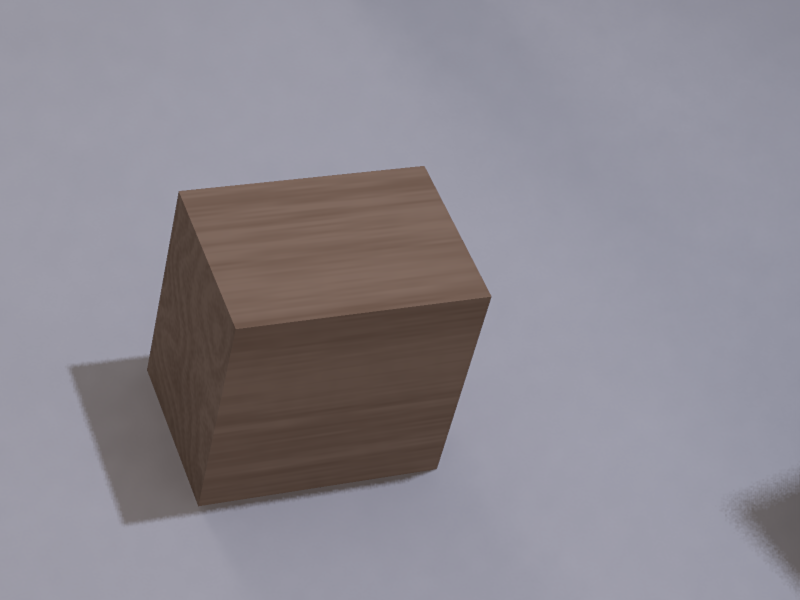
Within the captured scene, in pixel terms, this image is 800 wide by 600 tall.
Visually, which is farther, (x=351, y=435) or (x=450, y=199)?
(x=450, y=199)

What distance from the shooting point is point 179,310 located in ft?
1.907

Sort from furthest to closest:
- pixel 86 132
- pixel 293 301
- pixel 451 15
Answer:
pixel 451 15, pixel 86 132, pixel 293 301

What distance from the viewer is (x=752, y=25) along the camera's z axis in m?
0.775

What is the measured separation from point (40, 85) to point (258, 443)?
0.163 meters

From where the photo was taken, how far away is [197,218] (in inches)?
22.23

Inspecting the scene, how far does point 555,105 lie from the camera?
2.381 ft

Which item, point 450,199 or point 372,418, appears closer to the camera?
point 372,418

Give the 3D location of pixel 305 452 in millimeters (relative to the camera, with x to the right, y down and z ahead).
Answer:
(-24, 38, 585)

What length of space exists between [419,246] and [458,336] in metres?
0.024

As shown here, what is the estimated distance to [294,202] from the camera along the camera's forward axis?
57.5 cm

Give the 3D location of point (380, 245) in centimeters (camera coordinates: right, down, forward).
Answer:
(-0.5, -1.3, 57.1)

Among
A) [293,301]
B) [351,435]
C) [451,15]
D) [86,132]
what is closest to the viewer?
[293,301]

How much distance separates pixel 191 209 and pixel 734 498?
0.168m

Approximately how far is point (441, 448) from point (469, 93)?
15.5 cm

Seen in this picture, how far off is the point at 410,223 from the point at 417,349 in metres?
0.032

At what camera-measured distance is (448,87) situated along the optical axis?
0.722 metres

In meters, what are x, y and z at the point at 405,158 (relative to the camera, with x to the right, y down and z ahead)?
(0.002, -0.042, 0.694)

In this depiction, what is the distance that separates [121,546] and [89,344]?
0.067 meters

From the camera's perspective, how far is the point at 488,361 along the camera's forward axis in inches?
25.26

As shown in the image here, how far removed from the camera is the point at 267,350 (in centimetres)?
55.1

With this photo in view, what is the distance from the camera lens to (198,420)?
22.72 inches
